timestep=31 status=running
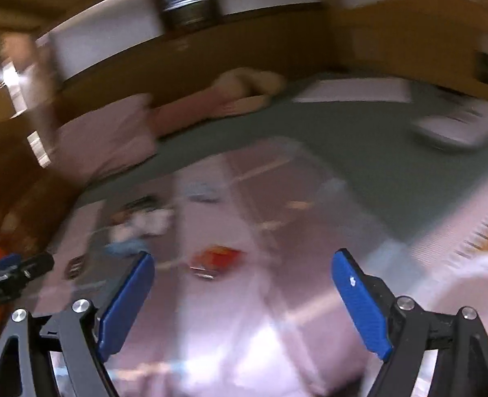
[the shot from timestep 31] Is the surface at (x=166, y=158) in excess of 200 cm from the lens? nope
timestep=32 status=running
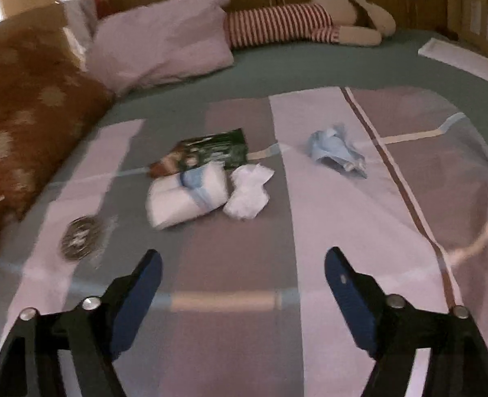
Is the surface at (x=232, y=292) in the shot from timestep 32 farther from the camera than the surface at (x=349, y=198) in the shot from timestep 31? nope
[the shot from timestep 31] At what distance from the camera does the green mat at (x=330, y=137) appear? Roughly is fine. 68 cm
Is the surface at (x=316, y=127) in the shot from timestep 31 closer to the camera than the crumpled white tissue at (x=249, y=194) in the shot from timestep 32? nope
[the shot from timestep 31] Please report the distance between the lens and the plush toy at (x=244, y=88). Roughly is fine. 112 cm
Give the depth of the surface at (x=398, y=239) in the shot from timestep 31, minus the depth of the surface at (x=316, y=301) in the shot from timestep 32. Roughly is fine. 13 cm
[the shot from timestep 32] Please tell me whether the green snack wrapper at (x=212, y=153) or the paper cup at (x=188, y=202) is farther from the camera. the green snack wrapper
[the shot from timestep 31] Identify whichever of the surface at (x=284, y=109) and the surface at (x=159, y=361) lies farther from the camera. the surface at (x=284, y=109)
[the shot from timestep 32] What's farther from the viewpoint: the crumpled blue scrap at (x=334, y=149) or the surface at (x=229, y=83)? the surface at (x=229, y=83)
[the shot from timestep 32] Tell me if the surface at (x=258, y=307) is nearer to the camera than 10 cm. nope
